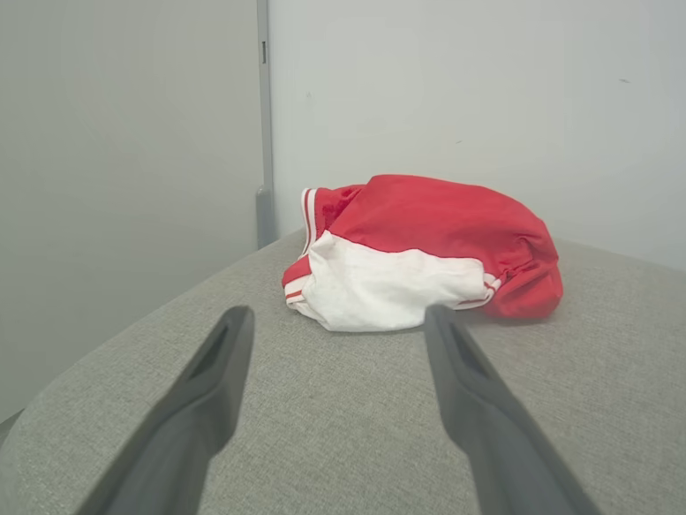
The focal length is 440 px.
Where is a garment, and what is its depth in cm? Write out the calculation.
Location: (427, 231)
Edge pixels: (295, 261), (551, 238)
Span in the image = sqrt((551 - 295)**2 + (261 - 238)**2) = 257 px
Real span ~ 19.0 cm
Depth = focal length * real span / span in the image = 440 * 19.0 / 257 = 32.5 cm
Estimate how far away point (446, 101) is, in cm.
68.6
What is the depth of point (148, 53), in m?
0.61
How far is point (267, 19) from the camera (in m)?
0.78
